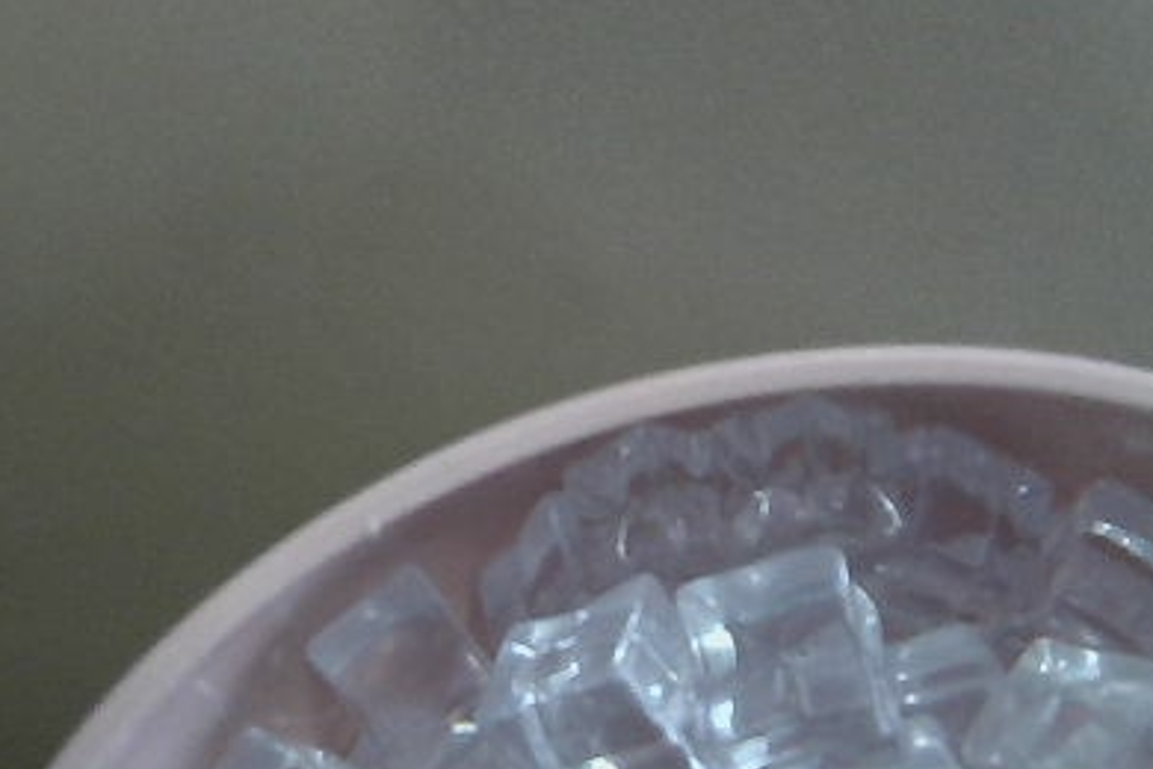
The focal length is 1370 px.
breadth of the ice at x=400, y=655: 1.8 centimetres
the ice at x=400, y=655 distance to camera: 19.0 centimetres
